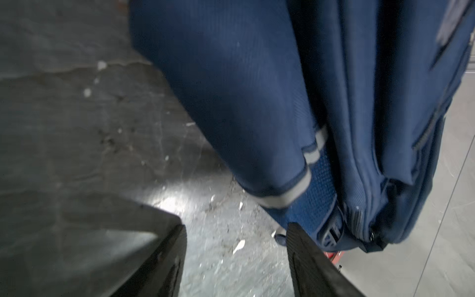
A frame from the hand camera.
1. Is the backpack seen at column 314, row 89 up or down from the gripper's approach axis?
Move up.
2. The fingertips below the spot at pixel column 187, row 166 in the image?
Yes.
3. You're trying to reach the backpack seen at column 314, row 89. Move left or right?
Right, as far as I can tell.
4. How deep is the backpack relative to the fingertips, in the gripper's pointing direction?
The backpack is 0.025 m ahead.
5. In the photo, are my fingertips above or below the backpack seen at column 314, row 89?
In the photo, the fingertips are below the backpack seen at column 314, row 89.
